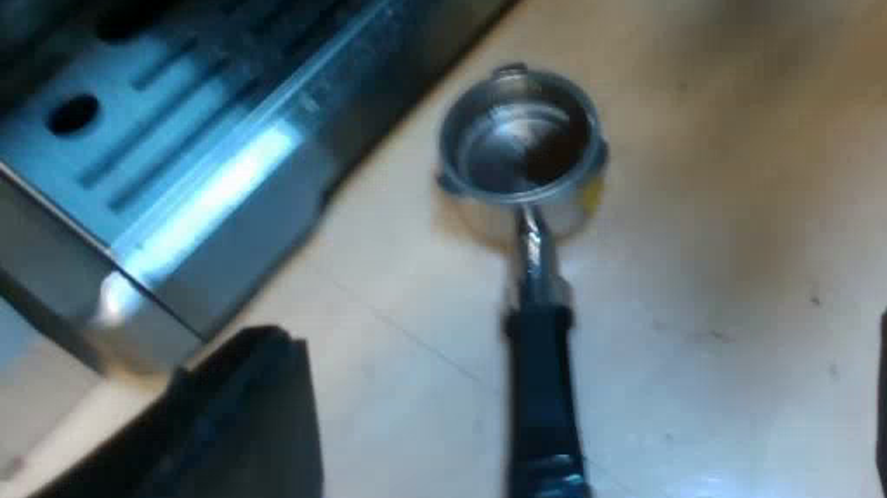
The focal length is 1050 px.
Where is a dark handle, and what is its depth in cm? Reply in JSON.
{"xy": [549, 490], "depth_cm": 33.2}
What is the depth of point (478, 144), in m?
0.403
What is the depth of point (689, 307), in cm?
38.7
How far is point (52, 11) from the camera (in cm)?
39.4
